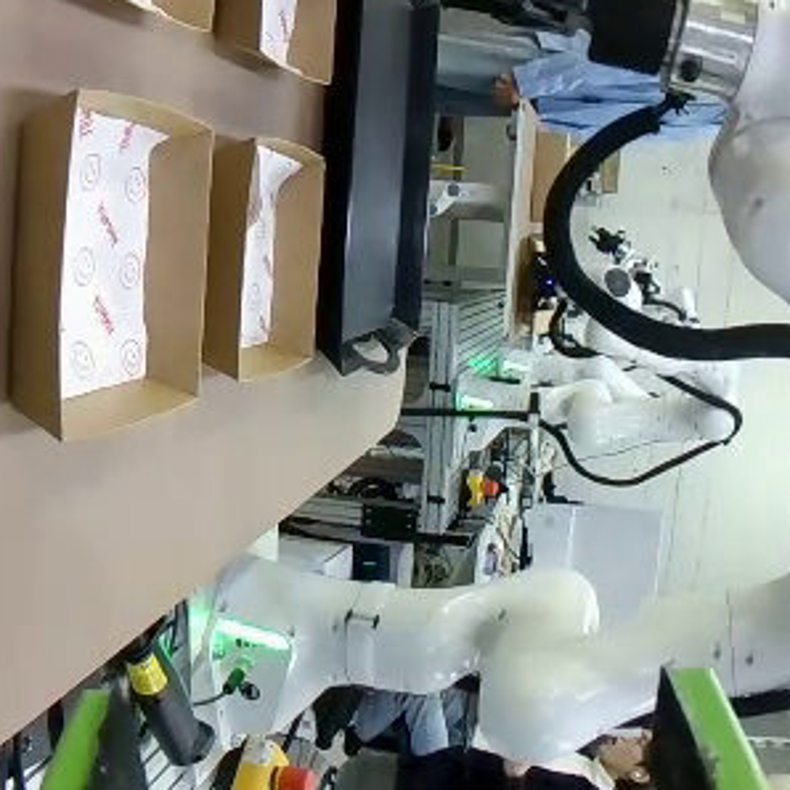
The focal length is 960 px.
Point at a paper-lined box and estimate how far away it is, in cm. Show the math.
Pixel: (112, 192)
Opposite edges: (103, 429), (117, 96)
Span in pixels = √((117 - 103)² + (429 - 96)²) = 333 px
Actual span ≈ 15.5 cm
Distance from the camera = focal length × actual span / span in pixels = 960 × 15.5 / 333 = 44.7 cm
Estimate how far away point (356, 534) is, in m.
2.645
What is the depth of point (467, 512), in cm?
284.9
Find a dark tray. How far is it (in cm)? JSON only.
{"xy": [383, 245], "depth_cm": 91.2}
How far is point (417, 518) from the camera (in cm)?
263.5
